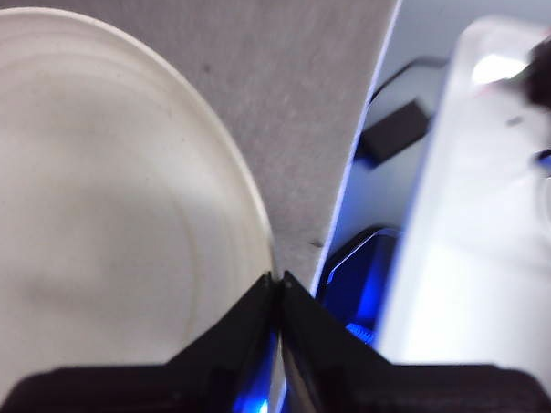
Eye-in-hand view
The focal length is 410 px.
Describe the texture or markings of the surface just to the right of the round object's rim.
It is mottled grey-brown with small darker specks and blotches.

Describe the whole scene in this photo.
A large pale, round, plate-like object fills the left side, resting on a mottled grey surface. Dark gripper fingers reach in from the bottom edge, with blue light glowing near them. On the right, beyond the edge of the grey surface, are a dark box-shaped object, a black cable-like line and a blurry white surface with dark things on it.

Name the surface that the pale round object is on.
A mottled grey tabletop-like surface.

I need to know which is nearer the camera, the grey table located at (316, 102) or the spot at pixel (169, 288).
The spot at pixel (169, 288).

